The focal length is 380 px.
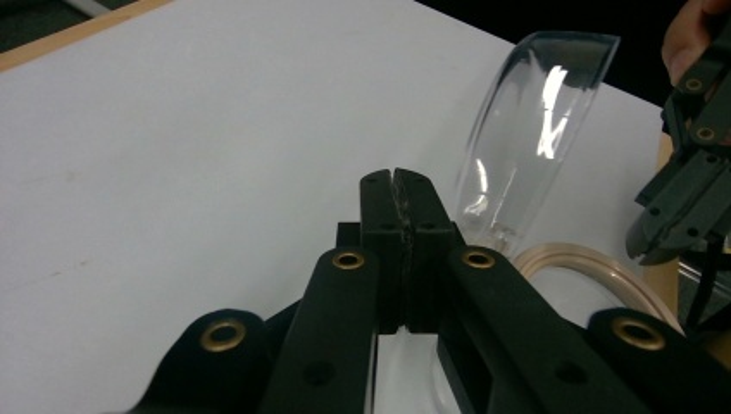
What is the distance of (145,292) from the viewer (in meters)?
0.216

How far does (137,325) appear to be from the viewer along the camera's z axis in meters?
0.205

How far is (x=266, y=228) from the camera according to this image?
25.5 cm

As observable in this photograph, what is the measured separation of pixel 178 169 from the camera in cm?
27.1

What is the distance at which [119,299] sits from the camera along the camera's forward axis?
211mm

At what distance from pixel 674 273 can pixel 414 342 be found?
0.226m

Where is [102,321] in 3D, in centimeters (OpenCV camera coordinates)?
(-14.4, 6.2, 20.3)

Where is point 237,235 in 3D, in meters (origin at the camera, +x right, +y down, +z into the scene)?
(-0.085, 0.019, 0.248)

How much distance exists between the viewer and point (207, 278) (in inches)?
8.95

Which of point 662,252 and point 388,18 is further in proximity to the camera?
point 388,18

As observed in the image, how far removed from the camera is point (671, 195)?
139 millimetres

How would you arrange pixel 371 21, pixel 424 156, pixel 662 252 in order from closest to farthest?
pixel 662 252 → pixel 424 156 → pixel 371 21

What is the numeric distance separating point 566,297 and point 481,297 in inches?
9.34

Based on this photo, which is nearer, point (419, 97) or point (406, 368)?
point (406, 368)

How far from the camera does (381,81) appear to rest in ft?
1.250

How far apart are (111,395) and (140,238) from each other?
0.091 meters

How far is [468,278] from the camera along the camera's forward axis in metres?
0.071

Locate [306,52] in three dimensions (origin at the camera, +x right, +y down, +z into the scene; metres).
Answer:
(-0.062, -0.161, 0.389)

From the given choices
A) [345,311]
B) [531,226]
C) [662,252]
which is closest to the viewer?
[345,311]

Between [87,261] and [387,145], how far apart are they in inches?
8.98

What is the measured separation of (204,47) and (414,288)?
369 millimetres

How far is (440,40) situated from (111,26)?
0.351 metres

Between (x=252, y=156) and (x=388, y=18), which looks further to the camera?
(x=388, y=18)
